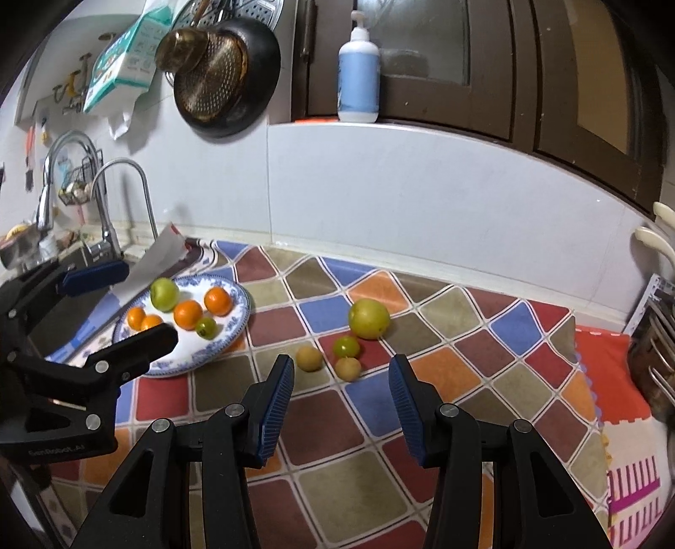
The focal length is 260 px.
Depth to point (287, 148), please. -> 0.34 m
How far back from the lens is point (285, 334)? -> 0.32 m
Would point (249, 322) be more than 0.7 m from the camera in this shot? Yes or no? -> No
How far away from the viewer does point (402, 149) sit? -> 0.30 m
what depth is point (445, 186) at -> 0.31 m
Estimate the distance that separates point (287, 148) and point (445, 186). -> 0.23 m
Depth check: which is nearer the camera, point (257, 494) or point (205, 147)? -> Point (257, 494)
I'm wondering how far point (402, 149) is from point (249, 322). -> 0.31 m
